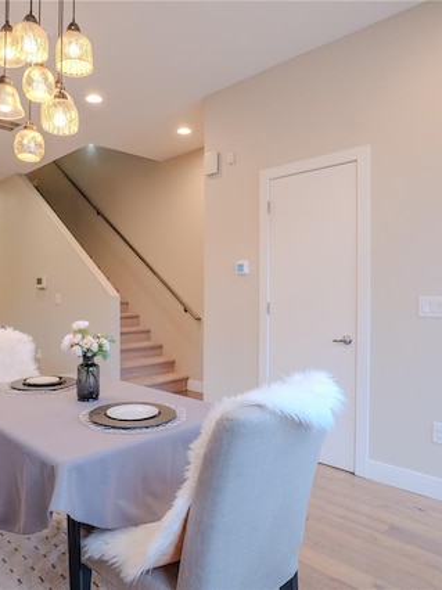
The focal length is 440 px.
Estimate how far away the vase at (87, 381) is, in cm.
195.0
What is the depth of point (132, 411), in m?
1.748
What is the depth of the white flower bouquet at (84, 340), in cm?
195.5
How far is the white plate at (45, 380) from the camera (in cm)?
227.3
